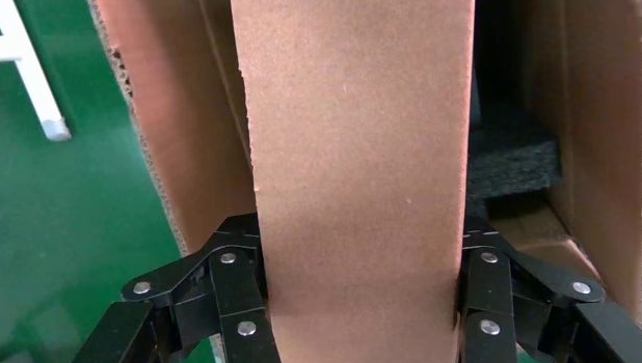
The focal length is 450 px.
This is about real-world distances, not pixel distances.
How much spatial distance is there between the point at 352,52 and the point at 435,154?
0.107 ft

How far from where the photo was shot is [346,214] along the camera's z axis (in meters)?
0.122

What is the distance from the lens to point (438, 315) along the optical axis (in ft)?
0.425

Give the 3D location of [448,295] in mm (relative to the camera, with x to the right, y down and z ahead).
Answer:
(36, 32, 127)

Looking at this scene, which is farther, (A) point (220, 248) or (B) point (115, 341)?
(A) point (220, 248)

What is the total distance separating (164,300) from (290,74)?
64 millimetres

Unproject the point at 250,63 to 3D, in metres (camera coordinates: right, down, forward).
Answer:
(-0.017, -0.029, 0.110)

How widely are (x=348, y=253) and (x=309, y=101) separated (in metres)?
0.043

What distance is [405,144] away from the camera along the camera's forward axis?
0.114 m

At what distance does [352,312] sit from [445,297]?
27 millimetres

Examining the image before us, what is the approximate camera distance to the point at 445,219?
12.0cm

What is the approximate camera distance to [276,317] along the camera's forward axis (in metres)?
0.135

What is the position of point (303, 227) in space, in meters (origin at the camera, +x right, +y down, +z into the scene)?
(-0.005, 0.013, 0.124)

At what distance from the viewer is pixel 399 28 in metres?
0.105

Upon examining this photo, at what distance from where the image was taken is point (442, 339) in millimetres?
132

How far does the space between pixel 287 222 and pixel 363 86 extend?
1.64 inches

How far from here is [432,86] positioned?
10.9 centimetres

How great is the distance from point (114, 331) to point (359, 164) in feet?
0.227

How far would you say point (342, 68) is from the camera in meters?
0.109
